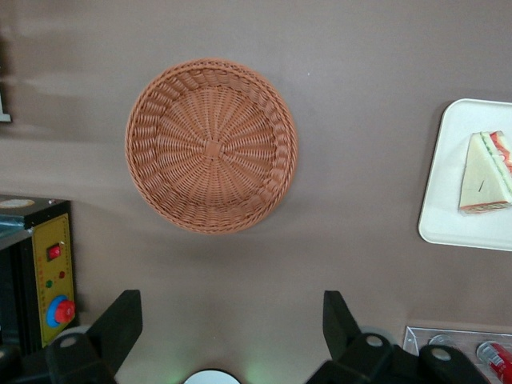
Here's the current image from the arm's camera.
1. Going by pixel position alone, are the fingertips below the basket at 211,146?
yes
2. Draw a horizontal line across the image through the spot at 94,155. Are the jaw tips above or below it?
below
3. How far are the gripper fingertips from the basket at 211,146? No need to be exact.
0.43 meters
